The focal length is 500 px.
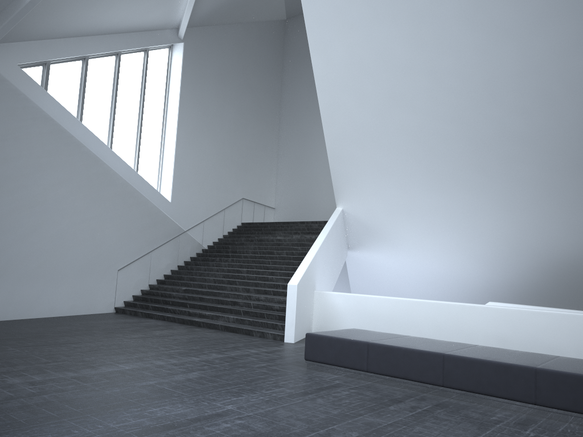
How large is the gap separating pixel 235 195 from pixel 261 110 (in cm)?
479

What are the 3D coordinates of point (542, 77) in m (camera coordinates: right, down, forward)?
(4.66, -2.63, 9.37)

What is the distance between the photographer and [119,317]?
1401 cm

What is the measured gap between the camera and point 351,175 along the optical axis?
49.7 ft

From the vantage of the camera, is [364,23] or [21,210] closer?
[364,23]

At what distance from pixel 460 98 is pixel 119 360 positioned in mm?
8441

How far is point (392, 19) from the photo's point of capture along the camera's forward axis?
1044cm

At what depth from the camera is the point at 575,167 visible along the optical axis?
33.7 feet

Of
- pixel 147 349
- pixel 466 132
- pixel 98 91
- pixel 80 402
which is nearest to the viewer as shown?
pixel 80 402

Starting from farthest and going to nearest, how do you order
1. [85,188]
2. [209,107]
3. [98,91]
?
1. [209,107]
2. [98,91]
3. [85,188]

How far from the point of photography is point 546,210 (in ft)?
37.9

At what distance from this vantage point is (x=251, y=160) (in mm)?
23324

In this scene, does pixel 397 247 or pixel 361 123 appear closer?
pixel 361 123

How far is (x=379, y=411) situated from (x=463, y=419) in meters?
0.94

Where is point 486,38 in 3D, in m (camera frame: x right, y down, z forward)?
(3.67, -3.39, 9.50)

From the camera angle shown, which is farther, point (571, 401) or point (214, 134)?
point (214, 134)

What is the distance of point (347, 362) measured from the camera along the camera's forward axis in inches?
301

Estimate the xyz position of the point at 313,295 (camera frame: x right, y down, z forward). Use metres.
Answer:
(0.55, 1.93, 12.73)

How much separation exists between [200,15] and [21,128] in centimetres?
846

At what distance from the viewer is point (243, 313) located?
1289 cm

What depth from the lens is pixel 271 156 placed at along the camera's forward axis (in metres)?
25.2

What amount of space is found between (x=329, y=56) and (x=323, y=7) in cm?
127

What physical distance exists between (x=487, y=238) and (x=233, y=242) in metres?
9.66
